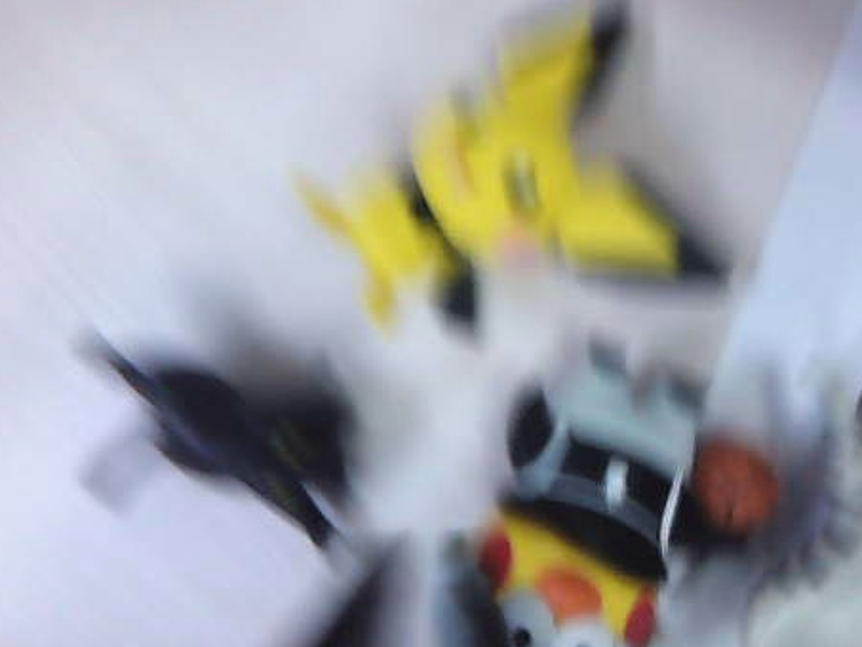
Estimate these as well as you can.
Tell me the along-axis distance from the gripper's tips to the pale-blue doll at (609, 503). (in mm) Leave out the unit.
34
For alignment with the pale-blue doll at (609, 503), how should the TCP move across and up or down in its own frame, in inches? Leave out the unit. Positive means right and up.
(+0.9, -1.4)
